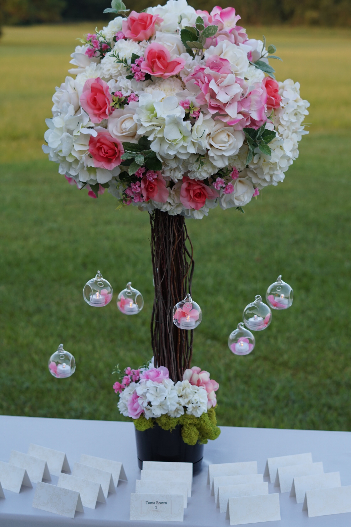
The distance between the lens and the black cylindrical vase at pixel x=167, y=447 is 158 centimetres.
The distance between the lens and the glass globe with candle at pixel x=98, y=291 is 160 centimetres.
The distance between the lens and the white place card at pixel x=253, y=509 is 145 centimetres.
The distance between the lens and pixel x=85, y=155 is 138 centimetres.
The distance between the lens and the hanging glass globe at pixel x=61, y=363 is 168 centimetres.
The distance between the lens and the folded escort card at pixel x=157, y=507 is 145 centimetres.
